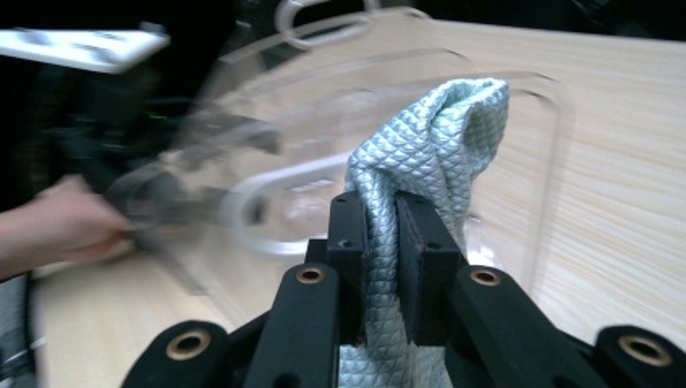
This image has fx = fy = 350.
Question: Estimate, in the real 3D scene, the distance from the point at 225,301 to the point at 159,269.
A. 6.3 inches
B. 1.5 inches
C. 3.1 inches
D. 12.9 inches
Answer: C

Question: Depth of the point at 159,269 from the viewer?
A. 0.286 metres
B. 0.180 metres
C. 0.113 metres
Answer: A

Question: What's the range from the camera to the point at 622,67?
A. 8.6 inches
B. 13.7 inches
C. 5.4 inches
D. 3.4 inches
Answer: B

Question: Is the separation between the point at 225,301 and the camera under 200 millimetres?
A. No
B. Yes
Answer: A

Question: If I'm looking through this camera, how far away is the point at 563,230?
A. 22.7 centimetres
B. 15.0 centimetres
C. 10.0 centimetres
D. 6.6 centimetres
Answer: A

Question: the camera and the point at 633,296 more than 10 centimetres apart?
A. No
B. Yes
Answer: B

